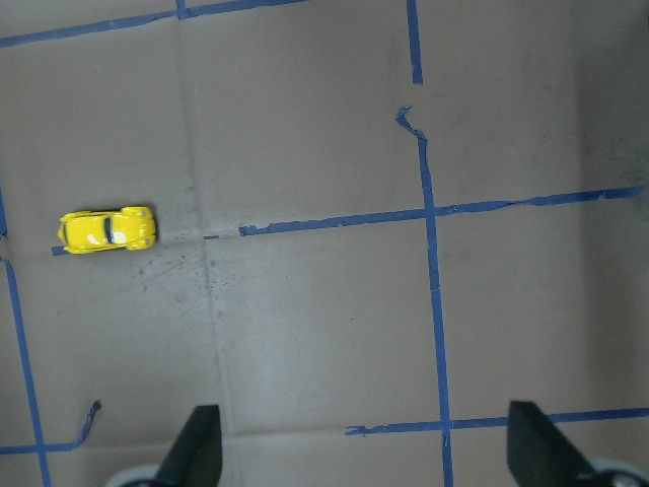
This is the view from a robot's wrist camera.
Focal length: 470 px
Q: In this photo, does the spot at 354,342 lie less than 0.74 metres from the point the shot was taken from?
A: Yes.
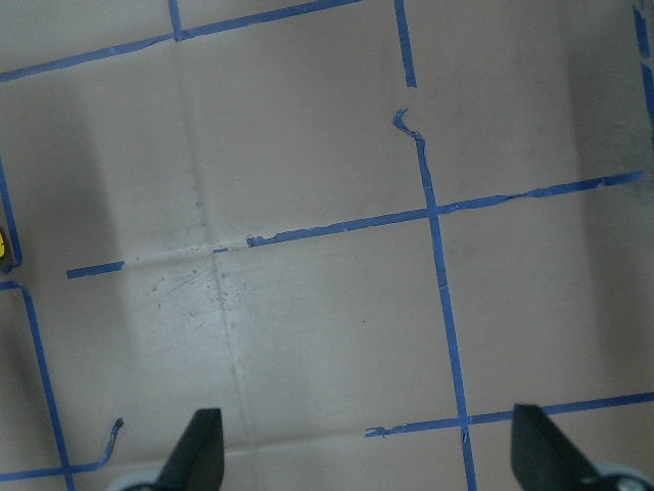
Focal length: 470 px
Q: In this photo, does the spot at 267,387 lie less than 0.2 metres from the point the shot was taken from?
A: No.
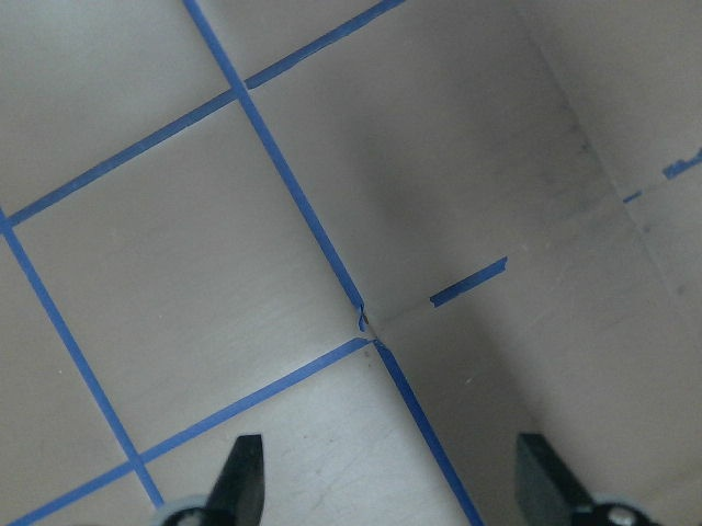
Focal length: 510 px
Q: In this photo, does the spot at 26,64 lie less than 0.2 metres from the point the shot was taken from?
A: No.
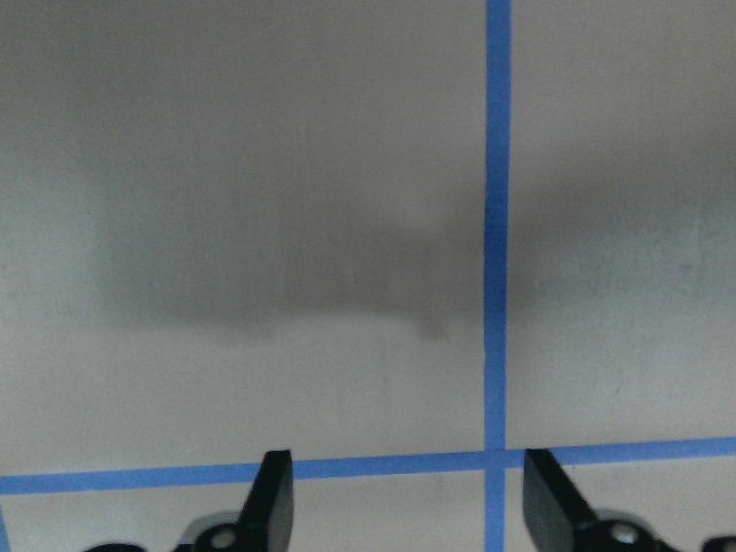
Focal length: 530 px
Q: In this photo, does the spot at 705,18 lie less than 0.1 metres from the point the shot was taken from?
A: No.
